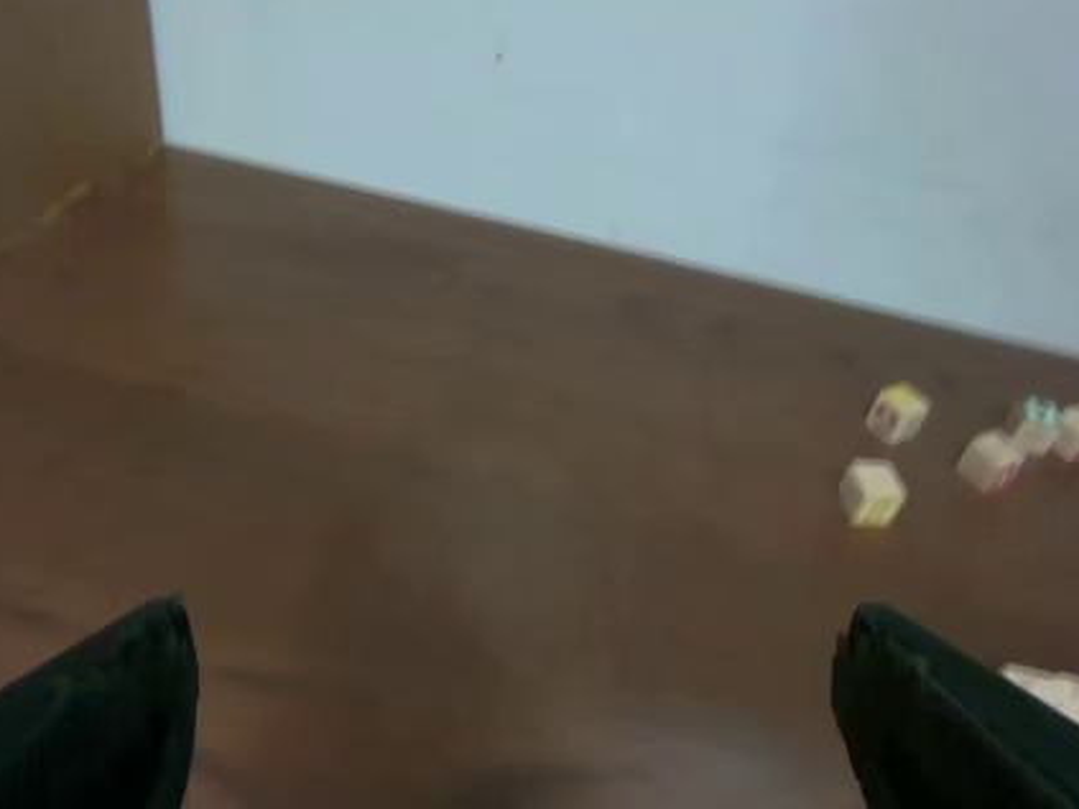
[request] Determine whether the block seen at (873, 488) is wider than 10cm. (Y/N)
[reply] N
